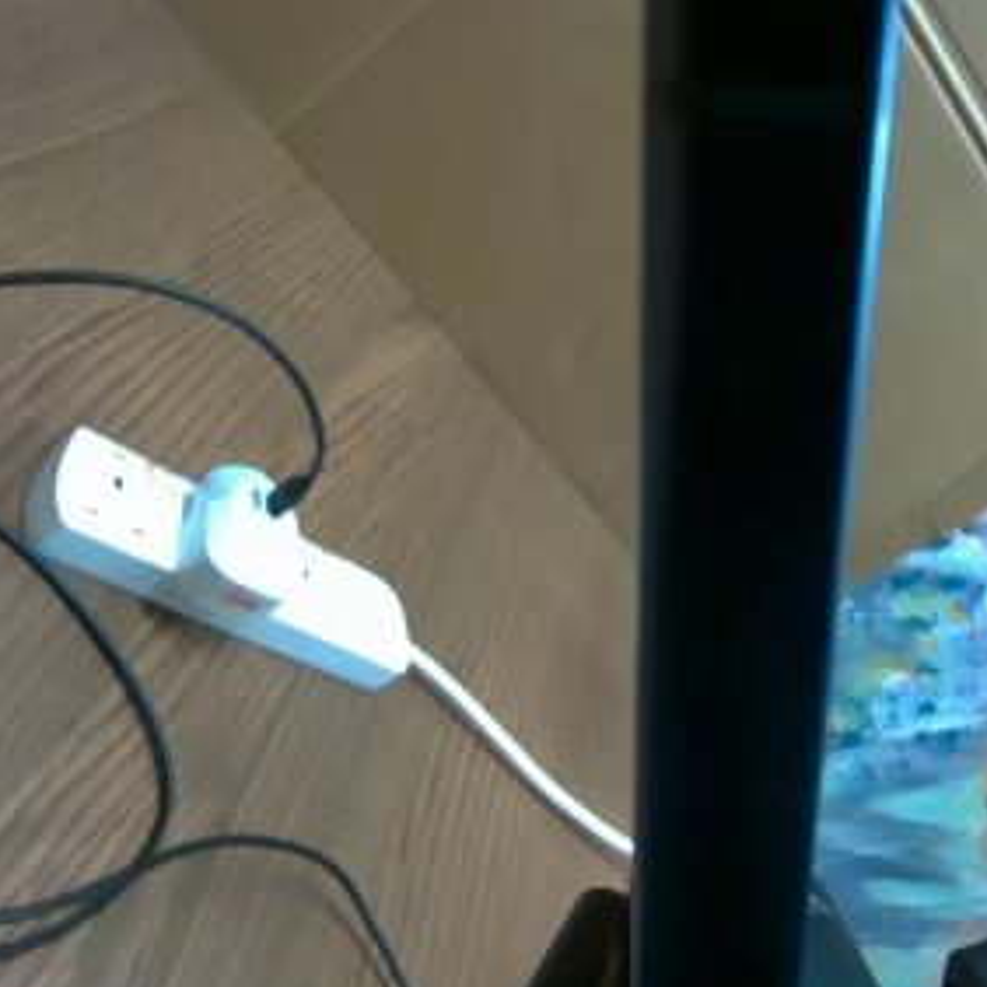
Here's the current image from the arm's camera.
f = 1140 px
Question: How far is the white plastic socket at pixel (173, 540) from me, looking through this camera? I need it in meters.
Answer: about 0.509 m

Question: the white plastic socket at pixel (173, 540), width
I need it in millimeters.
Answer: about 73 mm

